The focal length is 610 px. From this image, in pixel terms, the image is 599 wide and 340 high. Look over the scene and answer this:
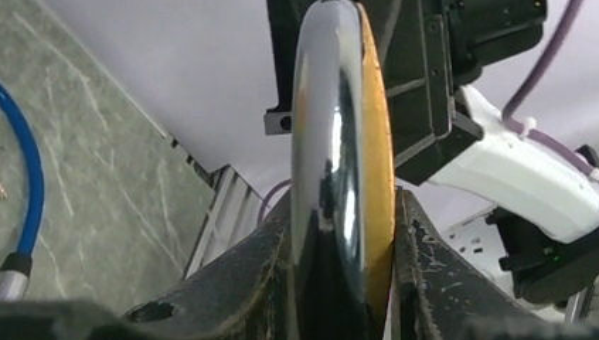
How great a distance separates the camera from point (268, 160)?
0.877 meters

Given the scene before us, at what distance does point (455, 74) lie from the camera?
0.334 metres

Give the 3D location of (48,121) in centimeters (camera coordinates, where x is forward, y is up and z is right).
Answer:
(64.4, 5.0, -24.6)

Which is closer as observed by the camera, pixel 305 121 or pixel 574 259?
pixel 305 121

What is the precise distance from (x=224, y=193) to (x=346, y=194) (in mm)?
749

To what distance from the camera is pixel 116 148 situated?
70.9 cm

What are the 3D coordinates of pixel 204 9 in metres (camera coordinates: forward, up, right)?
(0.744, 0.193, -0.112)

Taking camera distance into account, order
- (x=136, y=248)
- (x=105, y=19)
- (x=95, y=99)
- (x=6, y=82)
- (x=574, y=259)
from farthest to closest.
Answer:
(x=105, y=19) → (x=95, y=99) → (x=136, y=248) → (x=6, y=82) → (x=574, y=259)

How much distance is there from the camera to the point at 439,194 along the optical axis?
2.753ft

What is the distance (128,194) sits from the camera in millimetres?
694

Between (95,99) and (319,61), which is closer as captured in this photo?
(319,61)

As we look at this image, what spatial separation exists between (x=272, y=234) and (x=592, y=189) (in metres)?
0.422

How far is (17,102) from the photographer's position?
2.044 ft

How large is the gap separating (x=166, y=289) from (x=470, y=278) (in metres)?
0.621

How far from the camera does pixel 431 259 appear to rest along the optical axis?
0.096 metres

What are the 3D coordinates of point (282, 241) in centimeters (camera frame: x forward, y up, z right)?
(11.2, -1.3, -0.3)

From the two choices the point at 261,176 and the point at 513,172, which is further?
the point at 261,176

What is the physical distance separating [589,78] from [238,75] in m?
0.469

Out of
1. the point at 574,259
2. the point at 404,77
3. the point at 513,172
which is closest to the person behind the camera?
the point at 404,77

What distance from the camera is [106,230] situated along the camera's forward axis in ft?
2.119

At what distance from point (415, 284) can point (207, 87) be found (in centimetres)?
74.4

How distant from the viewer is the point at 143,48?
78.3cm

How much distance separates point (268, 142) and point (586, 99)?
0.446m
